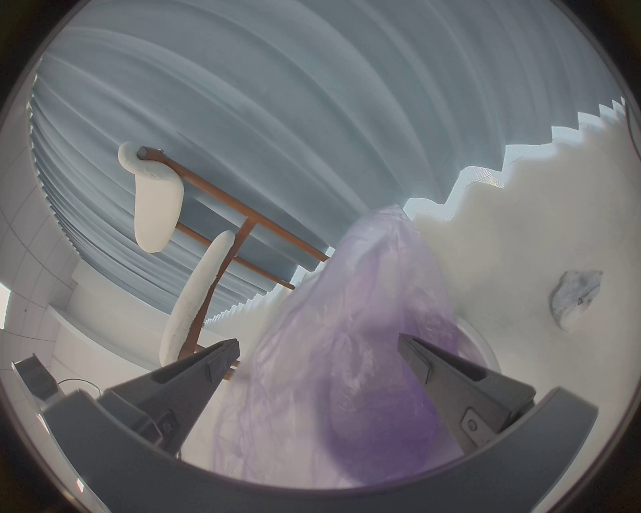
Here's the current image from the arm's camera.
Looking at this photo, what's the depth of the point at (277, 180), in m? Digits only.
0.467
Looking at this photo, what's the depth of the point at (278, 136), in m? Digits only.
0.367
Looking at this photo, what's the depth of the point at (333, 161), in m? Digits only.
0.395
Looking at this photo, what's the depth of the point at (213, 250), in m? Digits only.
0.348
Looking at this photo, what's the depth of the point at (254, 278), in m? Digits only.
0.908
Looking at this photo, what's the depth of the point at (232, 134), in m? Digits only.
0.373
